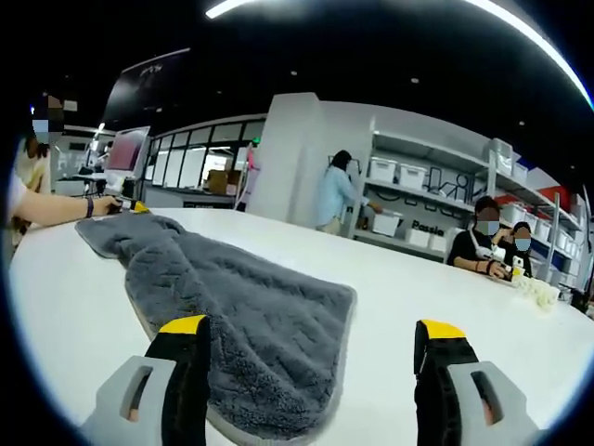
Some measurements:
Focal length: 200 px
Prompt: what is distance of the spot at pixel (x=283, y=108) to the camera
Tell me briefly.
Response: It's about 2.59 meters away.

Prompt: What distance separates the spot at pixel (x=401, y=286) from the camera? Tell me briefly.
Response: That's 0.39 meters.

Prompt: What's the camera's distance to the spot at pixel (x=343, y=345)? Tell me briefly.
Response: Around 0.18 meters.

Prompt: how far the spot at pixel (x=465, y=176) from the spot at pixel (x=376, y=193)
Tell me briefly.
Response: roughly 1.37 meters

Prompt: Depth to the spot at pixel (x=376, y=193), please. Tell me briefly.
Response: Its depth is about 2.47 meters.

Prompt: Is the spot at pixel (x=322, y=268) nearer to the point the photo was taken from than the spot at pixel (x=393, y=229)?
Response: Yes

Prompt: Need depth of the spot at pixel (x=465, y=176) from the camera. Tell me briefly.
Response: The spot at pixel (x=465, y=176) sits about 1.99 meters away.

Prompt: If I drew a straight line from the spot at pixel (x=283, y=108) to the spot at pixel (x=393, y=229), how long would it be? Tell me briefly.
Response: That's roughly 2.37 meters.

